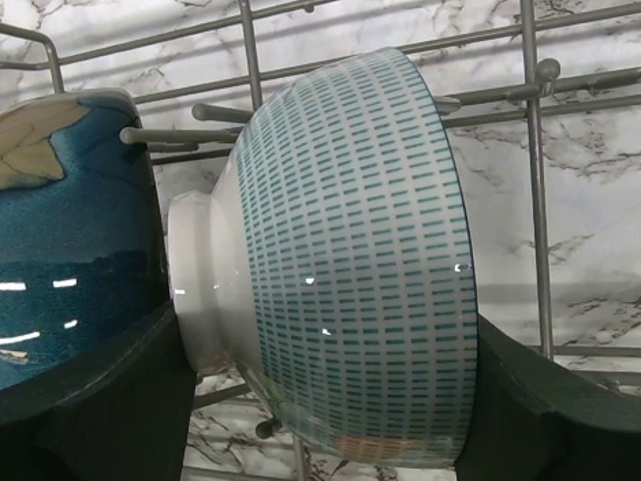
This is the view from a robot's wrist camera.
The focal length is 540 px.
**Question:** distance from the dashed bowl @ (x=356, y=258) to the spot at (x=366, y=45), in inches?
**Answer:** 6.7 in

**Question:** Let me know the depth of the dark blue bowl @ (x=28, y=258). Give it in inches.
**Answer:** 5.5 in

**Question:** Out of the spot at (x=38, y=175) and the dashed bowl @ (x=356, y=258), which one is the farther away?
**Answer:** the spot at (x=38, y=175)

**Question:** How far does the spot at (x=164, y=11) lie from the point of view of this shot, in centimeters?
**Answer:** 28.8 cm

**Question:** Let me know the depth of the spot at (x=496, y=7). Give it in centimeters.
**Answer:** 21.9 cm

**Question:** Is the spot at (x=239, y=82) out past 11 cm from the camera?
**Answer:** yes

